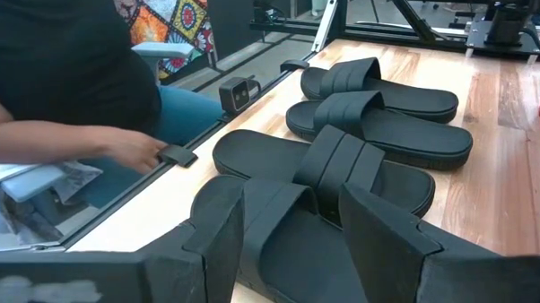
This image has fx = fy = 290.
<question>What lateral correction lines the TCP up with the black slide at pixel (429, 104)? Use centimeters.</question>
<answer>Best guess: 22.7 cm right.</answer>
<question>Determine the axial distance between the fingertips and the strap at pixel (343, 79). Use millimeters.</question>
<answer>About 369 mm, forward only.</answer>
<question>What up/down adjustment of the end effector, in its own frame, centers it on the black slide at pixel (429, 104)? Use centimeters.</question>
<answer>You'd move 4.0 cm down.</answer>
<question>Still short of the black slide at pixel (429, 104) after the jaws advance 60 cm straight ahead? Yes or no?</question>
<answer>No.</answer>
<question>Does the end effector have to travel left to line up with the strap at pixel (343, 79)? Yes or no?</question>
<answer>No.</answer>
